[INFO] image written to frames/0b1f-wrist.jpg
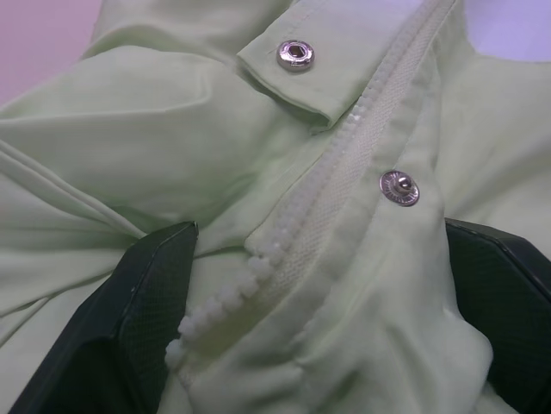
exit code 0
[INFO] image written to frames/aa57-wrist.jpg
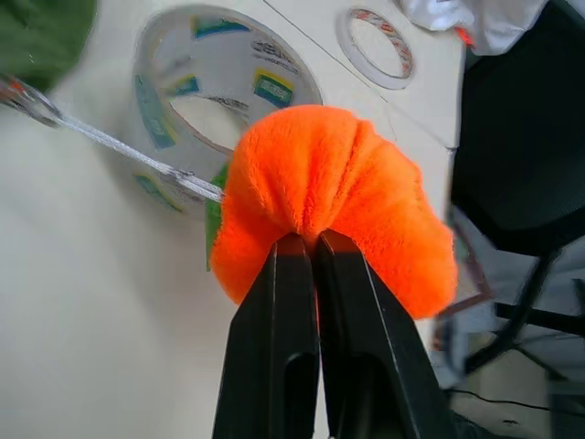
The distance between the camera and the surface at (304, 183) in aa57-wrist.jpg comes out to 96 mm.
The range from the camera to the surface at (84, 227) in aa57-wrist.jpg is 160 mm.
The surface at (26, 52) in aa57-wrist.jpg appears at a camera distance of 161 mm.
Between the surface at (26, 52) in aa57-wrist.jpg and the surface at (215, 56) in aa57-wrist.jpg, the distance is 84 mm.
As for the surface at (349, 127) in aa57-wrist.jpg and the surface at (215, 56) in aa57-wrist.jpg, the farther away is the surface at (215, 56) in aa57-wrist.jpg.
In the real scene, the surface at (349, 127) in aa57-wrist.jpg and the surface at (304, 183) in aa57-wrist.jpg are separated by 23 mm, point to point.
